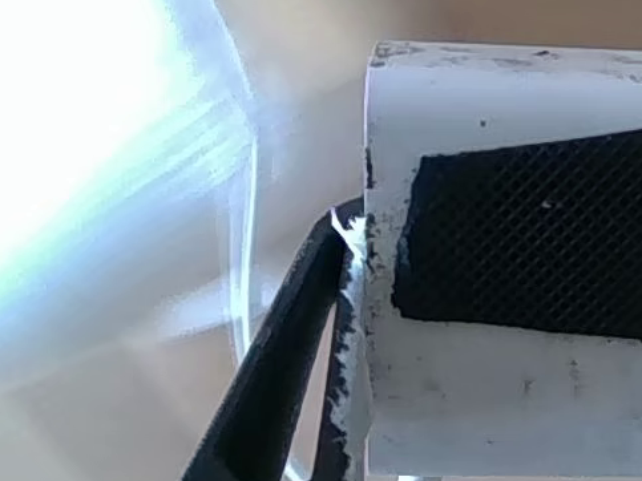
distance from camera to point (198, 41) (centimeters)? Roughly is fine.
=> About 25 centimeters.
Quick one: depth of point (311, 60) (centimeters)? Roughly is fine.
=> 23 centimeters, roughly.
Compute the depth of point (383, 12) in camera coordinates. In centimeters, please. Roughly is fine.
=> It's roughly 22 centimeters from the lens.
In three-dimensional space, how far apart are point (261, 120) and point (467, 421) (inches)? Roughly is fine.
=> approx 6 inches
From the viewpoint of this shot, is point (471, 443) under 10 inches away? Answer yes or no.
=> yes
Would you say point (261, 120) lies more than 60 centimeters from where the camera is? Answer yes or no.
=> no
